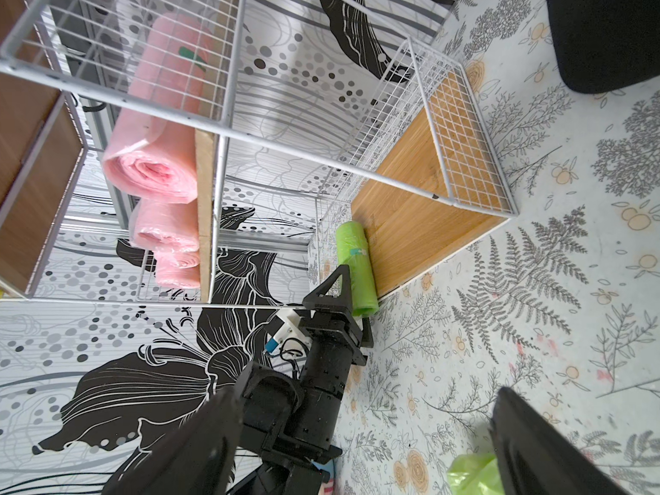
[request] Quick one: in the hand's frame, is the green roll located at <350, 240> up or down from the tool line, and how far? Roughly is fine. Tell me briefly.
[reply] It's 12 cm down.
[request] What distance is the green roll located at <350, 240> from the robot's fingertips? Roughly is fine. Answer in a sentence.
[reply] From the end effector fingertips to the green roll located at <350, 240> it is 37 cm.
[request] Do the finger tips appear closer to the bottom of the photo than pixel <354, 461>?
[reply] No.
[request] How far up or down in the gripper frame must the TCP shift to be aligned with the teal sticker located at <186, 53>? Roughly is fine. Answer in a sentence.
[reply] Relative to where the jaws point in the wrist view, the teal sticker located at <186, 53> is 11 cm up.
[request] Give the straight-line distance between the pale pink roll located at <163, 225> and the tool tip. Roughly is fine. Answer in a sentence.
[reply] The straight-line distance between the gripper tips and the pale pink roll located at <163, 225> is 21 cm.
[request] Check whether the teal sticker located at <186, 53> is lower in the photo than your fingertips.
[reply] No.
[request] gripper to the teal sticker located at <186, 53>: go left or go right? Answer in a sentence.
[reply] Compared with the jaws, the teal sticker located at <186, 53> is off to the left.
